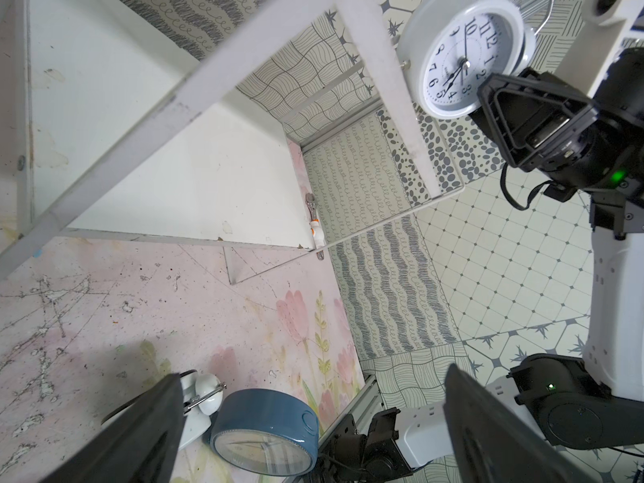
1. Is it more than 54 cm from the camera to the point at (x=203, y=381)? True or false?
false
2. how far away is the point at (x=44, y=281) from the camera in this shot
around 24.5 cm
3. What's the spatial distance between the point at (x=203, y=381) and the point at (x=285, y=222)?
around 17.7 cm
